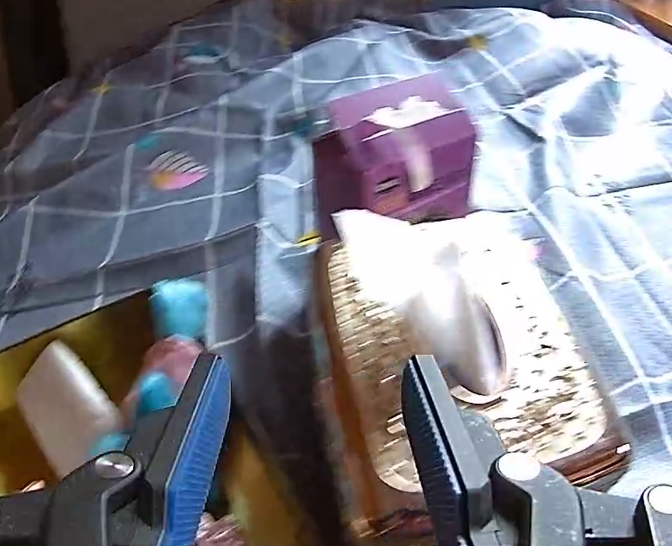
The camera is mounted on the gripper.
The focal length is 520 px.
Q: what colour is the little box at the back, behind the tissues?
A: it's purple.
Q: Which of the grey-blue checked quilt seen at (620, 145) and point (294, 528) is at the greater distance from the camera?
A: grey-blue checked quilt seen at (620, 145)
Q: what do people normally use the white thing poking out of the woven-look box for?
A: it's a tissue, used for wiping your nose, hands or little spills.
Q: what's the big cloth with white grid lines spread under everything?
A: a checked bedspread
